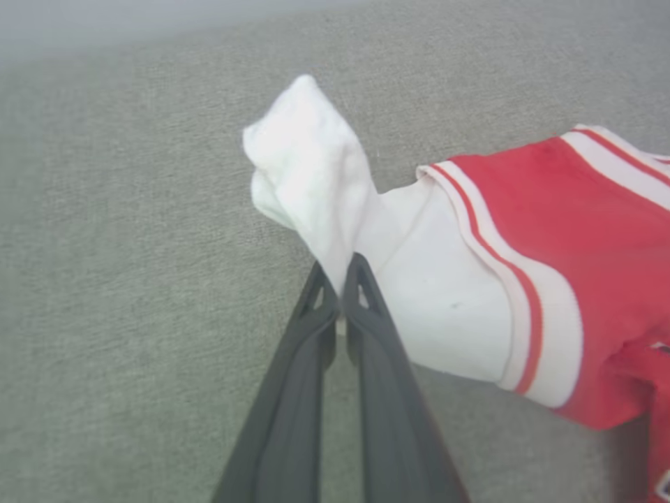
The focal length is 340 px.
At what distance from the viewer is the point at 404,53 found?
21.3 cm

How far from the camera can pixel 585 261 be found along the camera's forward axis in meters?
0.130

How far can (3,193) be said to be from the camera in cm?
17.7

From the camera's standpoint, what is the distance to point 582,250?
0.135 meters

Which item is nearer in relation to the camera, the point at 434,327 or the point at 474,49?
the point at 434,327

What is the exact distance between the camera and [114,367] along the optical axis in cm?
14.1

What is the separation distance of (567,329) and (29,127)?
0.287 meters

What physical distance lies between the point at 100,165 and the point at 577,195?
0.782ft

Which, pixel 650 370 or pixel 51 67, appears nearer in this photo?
pixel 650 370

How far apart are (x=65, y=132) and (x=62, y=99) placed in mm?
31

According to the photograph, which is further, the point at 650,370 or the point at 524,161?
the point at 524,161

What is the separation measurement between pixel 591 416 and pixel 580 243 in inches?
2.64

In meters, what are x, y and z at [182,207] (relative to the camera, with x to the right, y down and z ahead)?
(-0.074, -0.022, 0.168)

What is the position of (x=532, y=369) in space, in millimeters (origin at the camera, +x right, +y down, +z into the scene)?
(69, 41, 116)

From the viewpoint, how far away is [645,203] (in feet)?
0.470

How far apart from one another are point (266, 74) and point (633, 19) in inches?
10.98

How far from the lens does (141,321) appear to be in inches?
5.80

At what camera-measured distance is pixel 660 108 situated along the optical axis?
190mm

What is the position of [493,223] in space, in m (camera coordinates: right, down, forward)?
(0.067, -0.012, 0.141)

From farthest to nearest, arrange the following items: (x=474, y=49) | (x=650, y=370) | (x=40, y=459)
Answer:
(x=474, y=49)
(x=40, y=459)
(x=650, y=370)

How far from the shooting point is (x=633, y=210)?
0.142 metres

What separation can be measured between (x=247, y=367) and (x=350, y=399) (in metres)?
0.042

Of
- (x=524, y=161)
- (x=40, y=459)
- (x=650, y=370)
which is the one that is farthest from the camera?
(x=524, y=161)
